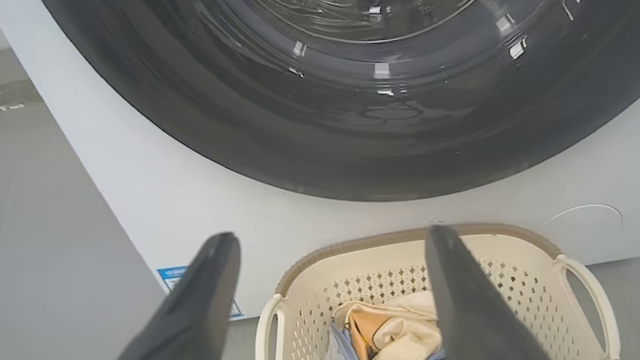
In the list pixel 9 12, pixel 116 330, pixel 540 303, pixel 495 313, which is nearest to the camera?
pixel 495 313

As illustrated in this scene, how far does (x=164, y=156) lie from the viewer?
410mm

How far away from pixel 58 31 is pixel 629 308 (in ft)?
2.00

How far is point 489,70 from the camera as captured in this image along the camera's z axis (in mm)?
358

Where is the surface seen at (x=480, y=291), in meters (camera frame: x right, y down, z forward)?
(0.027, 0.019, 0.080)

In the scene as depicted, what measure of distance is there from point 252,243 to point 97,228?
38.9 cm

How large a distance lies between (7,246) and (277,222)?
53.7 cm

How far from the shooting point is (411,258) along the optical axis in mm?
494

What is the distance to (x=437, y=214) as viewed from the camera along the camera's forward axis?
0.47 meters

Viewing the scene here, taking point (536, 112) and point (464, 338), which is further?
point (536, 112)

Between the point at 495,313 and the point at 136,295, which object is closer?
the point at 495,313

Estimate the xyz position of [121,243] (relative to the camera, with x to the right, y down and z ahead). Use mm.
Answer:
(-291, 94, 718)

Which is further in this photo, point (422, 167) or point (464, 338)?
point (422, 167)

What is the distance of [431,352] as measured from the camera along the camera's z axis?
439mm

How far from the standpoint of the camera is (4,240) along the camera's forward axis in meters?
0.77

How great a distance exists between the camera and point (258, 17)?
351mm

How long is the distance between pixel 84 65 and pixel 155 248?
0.656ft

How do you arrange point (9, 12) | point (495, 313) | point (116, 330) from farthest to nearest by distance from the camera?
point (116, 330) > point (9, 12) > point (495, 313)

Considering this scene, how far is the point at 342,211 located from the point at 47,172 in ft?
2.26

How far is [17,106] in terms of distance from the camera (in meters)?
1.13

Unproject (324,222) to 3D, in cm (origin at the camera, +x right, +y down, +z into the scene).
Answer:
(0.5, 4.3, 47.1)

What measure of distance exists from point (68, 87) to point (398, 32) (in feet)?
0.87

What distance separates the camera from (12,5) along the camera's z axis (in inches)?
12.88
